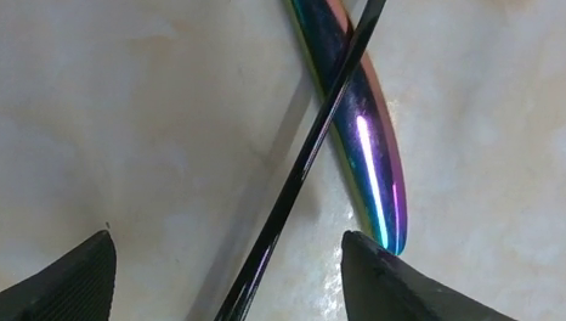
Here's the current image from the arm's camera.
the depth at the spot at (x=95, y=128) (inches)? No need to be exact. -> 5
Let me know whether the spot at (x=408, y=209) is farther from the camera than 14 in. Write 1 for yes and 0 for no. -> 0
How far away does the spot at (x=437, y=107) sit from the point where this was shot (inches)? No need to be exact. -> 6
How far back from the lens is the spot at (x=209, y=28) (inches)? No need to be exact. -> 5
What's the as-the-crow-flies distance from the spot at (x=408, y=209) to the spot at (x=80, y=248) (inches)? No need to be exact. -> 4
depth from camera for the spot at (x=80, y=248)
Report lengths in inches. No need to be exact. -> 5
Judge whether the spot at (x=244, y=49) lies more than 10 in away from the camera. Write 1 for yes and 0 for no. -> 0
